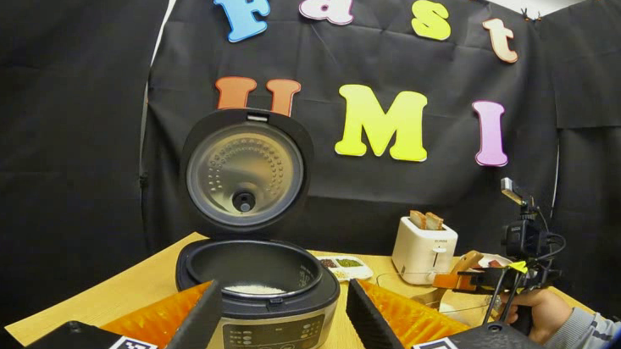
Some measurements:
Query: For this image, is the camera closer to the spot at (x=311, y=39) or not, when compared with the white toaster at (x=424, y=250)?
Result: nope
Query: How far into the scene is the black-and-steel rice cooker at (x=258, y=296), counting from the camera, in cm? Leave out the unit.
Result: 26.3
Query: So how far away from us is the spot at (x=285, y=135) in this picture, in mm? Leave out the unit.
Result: 408
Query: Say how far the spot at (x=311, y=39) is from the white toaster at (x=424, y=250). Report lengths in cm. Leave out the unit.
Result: 85.9
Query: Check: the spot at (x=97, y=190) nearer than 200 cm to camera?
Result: yep
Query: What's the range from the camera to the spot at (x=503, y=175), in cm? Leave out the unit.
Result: 83.5
